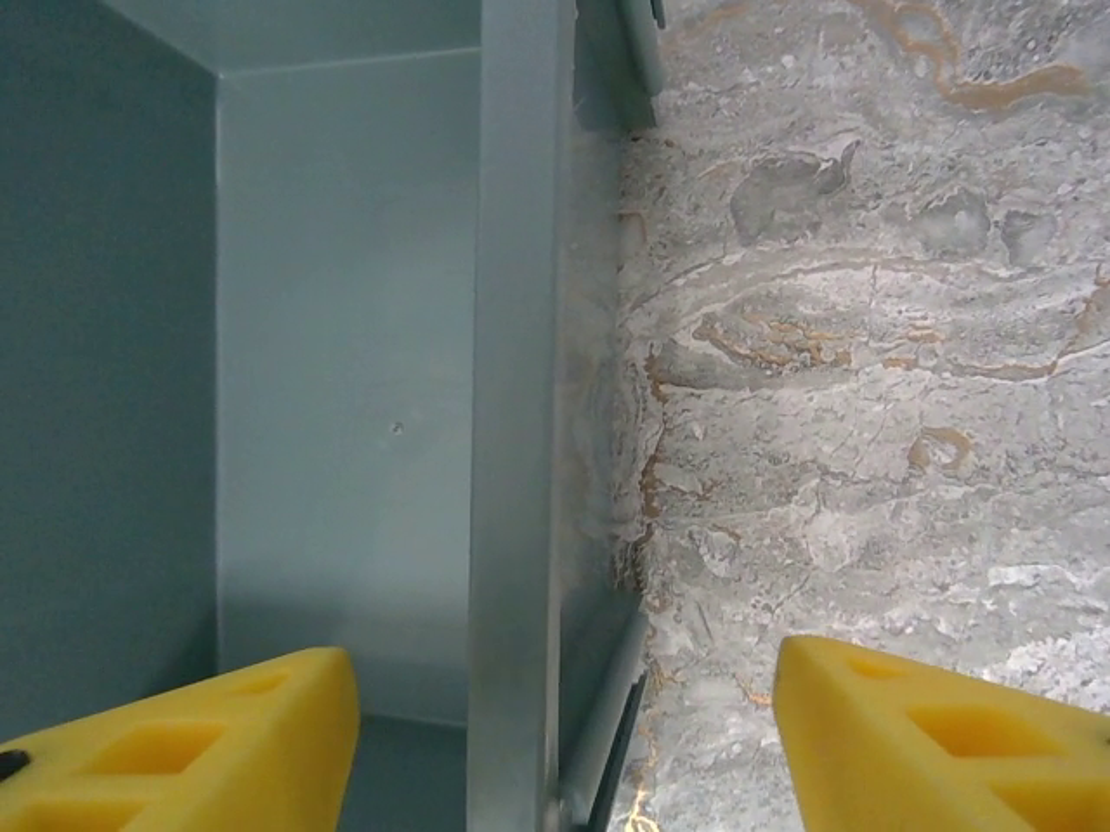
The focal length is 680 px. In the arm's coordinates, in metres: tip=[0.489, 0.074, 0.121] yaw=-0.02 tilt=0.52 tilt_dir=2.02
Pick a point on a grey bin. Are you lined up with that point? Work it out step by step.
Grey bin: at (309, 229)
Going straight down, the gripper lands at: (565, 673)
Gap right in the picture ≈ -0.100 m
Gap up in the picture ≈ 0.097 m
Picture right, in the arm's axes = (cos(yaw), sin(yaw)) = (cos(-0.02), sin(-0.02)) = (1.000, -0.020)
Picture up, in the arm's axes = (-sin(yaw), cos(yaw)) = (0.020, 1.000)
Move = gap right × picture right + gap up × picture up = -0.100 × (1.000, -0.020) + 0.097 × (0.020, 1.000) = (-0.098, 0.099) m
Goal = tip + move = (0.489, 0.074) + (-0.098, 0.099) = (0.391, 0.173) m
Distance to move = √((-0.098)² + 0.099²) = 0.139 m
Lined up (within 0.02 m)? 0.139 ≥ 0.02, so no
